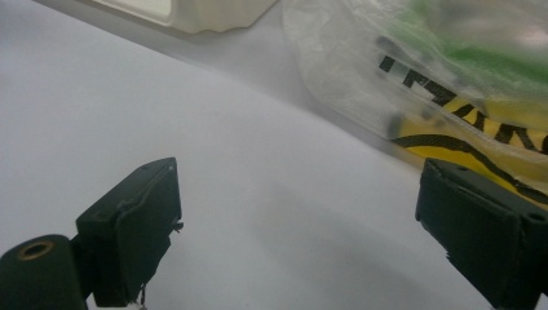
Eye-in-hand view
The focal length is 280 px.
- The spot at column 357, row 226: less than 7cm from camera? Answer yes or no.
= no
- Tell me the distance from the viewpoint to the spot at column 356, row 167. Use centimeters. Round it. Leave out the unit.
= 15
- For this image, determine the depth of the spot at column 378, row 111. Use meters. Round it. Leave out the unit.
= 0.15
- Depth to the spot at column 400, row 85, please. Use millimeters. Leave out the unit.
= 136
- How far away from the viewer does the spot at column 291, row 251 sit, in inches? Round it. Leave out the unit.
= 5
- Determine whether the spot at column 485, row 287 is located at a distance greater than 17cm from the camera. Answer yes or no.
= no
